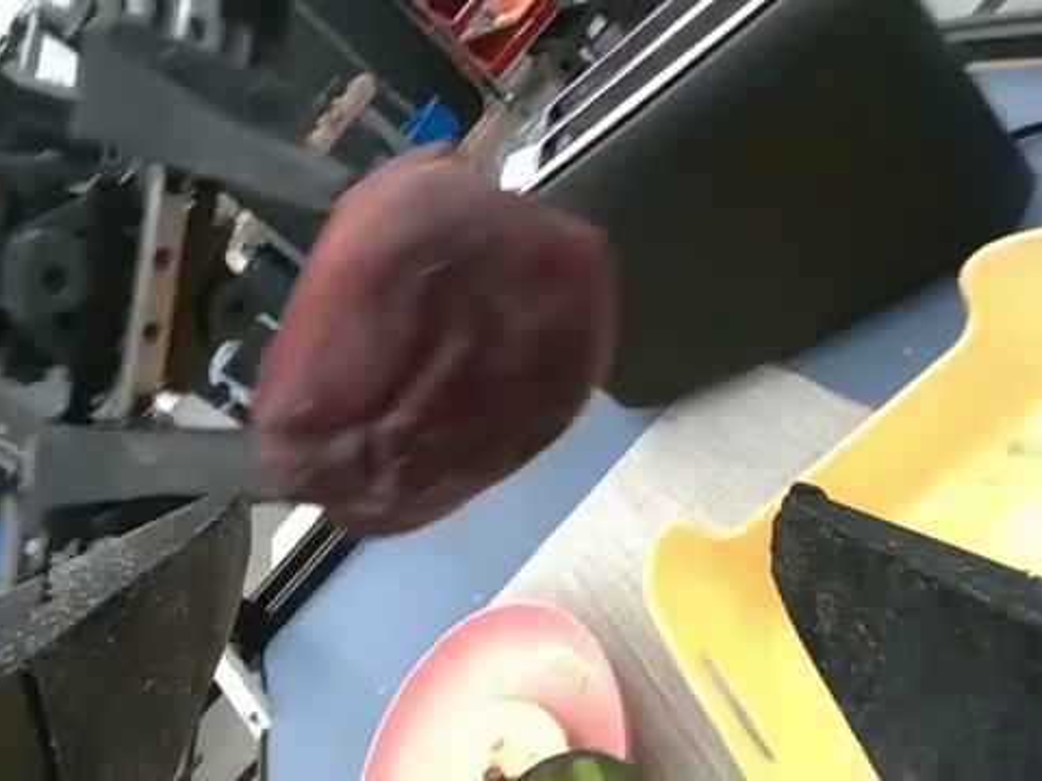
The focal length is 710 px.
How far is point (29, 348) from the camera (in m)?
0.192
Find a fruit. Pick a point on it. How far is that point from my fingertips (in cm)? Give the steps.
Where the fingertips would meet: pixel (505, 513), depth ~ 10.9 cm
Fruit: pixel (435, 350), depth ~ 11.8 cm
Forward = object depth - fingertip depth = 11.8 - 10.9 = 0.9 cm
Right of the fingertips ~ -1.1 cm
Down from the fingertips ~ -2.6 cm
Distance = sqrt(forward**2 + right**2 + down**2) = sqrt(0.9**2 + (-1.1)**2 + (-2.6)**2) = 3.0 cm
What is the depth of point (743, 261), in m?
0.351
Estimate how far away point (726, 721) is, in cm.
22.8
